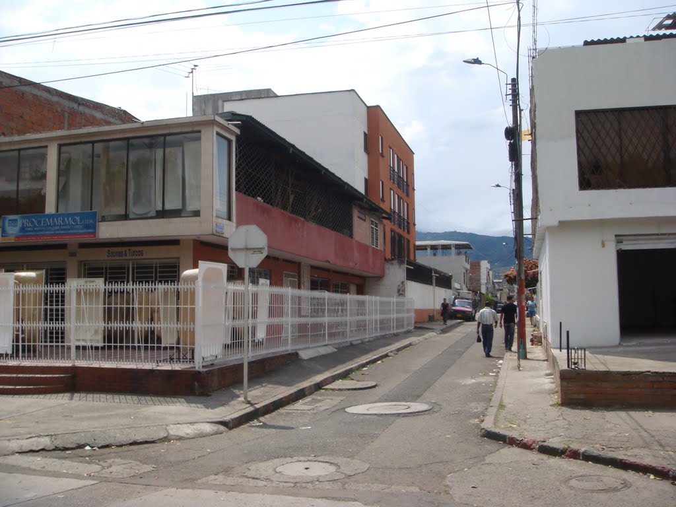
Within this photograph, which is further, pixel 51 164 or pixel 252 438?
pixel 51 164

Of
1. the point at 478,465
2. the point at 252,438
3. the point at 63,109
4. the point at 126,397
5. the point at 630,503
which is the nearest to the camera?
the point at 630,503

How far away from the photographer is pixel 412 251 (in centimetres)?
4575

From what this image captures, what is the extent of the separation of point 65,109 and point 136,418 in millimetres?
17330

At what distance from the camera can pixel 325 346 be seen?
53.9 ft

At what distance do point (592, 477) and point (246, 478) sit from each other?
3.34 meters

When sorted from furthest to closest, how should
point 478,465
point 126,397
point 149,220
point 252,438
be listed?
point 149,220 → point 126,397 → point 252,438 → point 478,465

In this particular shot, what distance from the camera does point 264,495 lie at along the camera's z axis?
5.39m

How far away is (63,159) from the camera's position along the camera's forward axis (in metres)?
16.0

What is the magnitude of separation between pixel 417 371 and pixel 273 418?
18.2 feet

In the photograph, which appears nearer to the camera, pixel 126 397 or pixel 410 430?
pixel 410 430

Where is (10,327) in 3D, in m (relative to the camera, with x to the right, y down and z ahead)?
(-6.42, 1.45, 11.88)

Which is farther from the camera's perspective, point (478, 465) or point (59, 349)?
point (59, 349)

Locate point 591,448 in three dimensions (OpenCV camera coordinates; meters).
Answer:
(2.69, 2.07, 6.43)

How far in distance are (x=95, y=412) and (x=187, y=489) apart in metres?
4.15

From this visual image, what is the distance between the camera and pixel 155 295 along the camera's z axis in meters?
10.8

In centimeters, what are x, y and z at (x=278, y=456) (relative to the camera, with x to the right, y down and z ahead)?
(-67, 230, 688)

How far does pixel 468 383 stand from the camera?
12156 millimetres

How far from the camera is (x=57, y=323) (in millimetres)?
11297

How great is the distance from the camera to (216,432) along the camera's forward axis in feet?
27.2

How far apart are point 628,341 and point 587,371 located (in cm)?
479

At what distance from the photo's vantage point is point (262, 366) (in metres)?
12.3

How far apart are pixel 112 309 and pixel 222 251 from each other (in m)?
6.03
